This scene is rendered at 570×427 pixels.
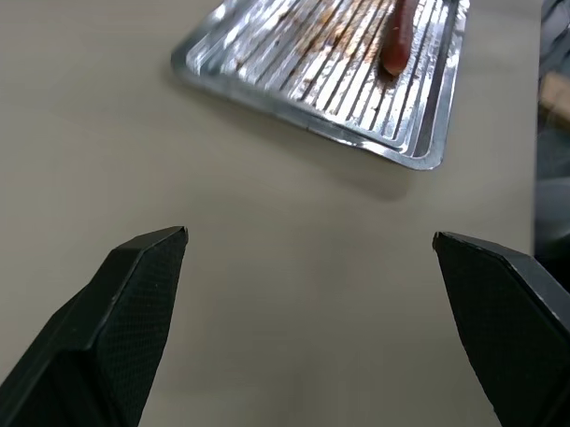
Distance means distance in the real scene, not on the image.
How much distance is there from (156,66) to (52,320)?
0.620ft

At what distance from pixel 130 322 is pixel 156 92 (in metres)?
0.170

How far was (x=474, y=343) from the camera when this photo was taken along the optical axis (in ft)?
0.257

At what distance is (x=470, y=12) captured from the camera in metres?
0.312

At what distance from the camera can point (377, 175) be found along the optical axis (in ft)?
0.652

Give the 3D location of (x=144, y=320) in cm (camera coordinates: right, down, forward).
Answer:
(-2.7, 2.1, 7.1)

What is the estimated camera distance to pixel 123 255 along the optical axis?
0.239ft

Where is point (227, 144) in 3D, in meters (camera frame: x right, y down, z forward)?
(-0.030, -0.036, 0.195)

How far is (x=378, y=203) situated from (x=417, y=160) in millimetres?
42

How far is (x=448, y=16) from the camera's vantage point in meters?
0.311

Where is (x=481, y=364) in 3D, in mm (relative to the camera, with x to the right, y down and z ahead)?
(41, 32, 75)

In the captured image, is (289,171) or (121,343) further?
(289,171)

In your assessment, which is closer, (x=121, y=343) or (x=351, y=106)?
(x=121, y=343)

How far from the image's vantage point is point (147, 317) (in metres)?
0.073

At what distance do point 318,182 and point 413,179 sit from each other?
0.054 meters

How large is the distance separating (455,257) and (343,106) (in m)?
0.166

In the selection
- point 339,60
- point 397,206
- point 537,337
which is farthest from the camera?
point 339,60

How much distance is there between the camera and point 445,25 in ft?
0.991

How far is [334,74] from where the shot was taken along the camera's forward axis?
251 millimetres

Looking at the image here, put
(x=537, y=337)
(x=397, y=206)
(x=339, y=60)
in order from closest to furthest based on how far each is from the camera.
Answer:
1. (x=537, y=337)
2. (x=397, y=206)
3. (x=339, y=60)

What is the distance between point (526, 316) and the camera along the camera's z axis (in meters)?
0.064

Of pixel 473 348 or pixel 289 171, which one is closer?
pixel 473 348
